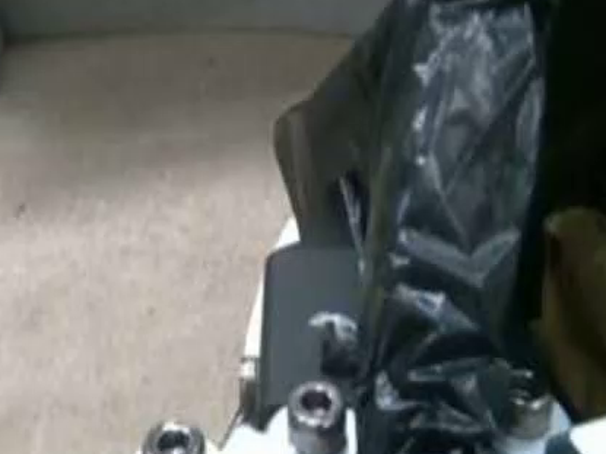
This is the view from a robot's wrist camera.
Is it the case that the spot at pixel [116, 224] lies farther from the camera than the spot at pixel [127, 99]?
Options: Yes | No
No
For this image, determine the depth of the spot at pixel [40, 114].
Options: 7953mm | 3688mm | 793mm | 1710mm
793mm
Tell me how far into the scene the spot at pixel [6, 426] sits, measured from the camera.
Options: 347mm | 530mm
530mm
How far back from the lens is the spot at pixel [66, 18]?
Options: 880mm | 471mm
880mm
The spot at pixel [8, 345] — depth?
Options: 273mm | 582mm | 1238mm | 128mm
582mm
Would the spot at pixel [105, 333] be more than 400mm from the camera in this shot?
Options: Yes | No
Yes
